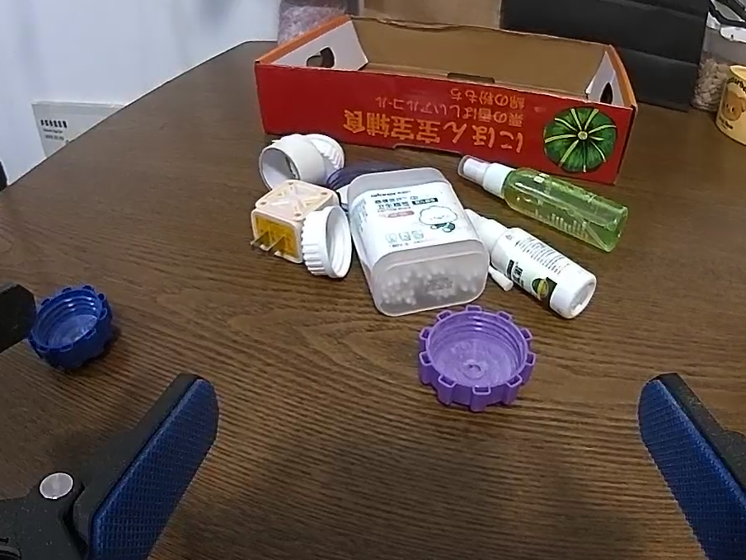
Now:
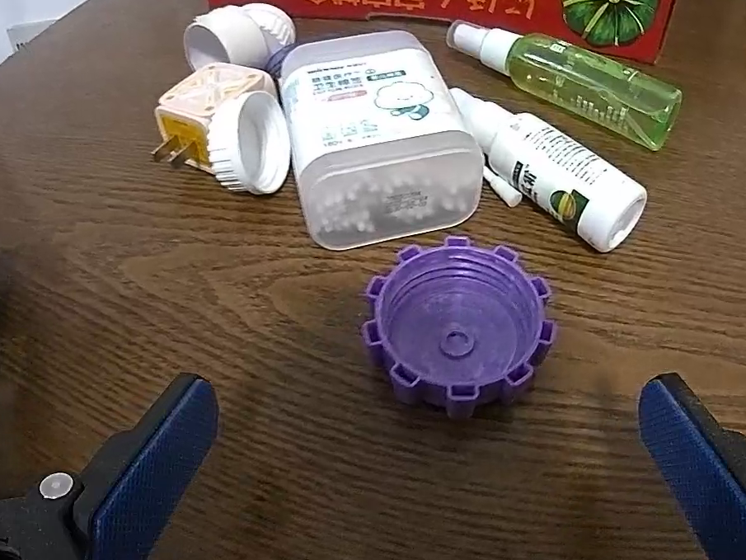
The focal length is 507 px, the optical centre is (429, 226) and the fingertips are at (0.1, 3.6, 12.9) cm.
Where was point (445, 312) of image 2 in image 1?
[465, 353]
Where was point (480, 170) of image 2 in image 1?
[486, 265]
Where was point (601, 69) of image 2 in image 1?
[570, 193]
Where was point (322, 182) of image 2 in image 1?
[387, 271]
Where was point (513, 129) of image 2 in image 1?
[507, 238]
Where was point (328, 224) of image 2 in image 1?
[387, 298]
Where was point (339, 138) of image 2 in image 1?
[398, 242]
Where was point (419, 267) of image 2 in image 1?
[450, 324]
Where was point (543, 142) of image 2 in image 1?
[527, 247]
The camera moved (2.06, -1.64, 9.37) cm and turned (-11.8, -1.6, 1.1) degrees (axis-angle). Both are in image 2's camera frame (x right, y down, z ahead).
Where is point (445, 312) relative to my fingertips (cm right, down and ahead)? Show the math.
Match in image 1: (465, 353)
Lens distortion: small
Corrected for the turn = (465, 353) rotated by (11.8, 1.6, -1.1) degrees = (479, 245)
Disparity in y = 245 − 312 = -67 px
Pixels from centre = 245 − 226 = 19 px
Depth = (focal length × move down − pixels from centre × move ahead) / disparity = (507 × (-1.64) − 19 × 9.37) / (-67) = (-831.48 − 178.03) / (-67) = -1009.51 / (-67) = 15.1 cm
Right of the camera = (x − centre x) × depth / focal length = (445 − 429) × 15.1 / 507 = 0.5 cm
Down from the camera = (y − centre y) × depth / focal length = (312 − 226) × 15.1 / 507 = 2.6 cm
From the fingertips = (right, down, depth) − fingertips = (0.5, 2.6, 15.1) − (0.1, 3.6, 12.9) = (0.4, -1.0, 2.2) cm
Between the fingers? no
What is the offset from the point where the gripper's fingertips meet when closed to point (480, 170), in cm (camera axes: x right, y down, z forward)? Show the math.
Match in image 1: (486, 265)
Lens distortion: small
Corrected for the turn = (486, 265) rotated by (11.8, 1.6, -1.1) degrees = (501, 159)
Disparity in x = 501 − 480 = 21 px
Pixels from centre = 501 − 429 = 72 px
Depth = (focal length × move right − pixels from centre × move ahead) / disparity = (507 × 2.06 − 72 × 9.37) / 21 = (1044.42 − 674.64) / 21 = 369.78 / 21 = 17.6 cm
Right of the camera = (x − centre x) × depth / focal length = (480 − 429) × 17.6 / 507 = 1.8 cm
Down from the camera = (y − centre y) × depth / focal length = (170 − 226) × 17.6 / 507 = -1.9 cm
From the fingertips = (right, down, depth) − fingertips = (1.8, -1.9, 17.6) − (0.1, 3.6, 12.9) = (1.7, -5.5, 4.7) cm
Between the fingers? no
